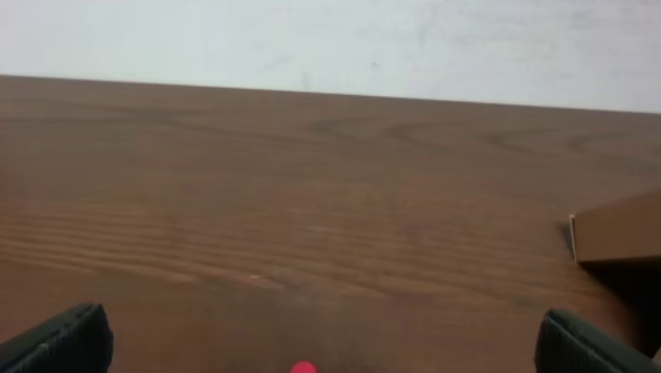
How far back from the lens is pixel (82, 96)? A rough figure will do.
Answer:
59 cm
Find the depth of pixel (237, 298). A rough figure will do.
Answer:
32 cm
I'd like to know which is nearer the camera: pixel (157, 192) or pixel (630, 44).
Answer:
Pixel (157, 192)
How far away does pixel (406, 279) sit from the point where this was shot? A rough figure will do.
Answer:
35 cm
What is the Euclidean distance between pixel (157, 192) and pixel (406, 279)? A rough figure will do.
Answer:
24 cm
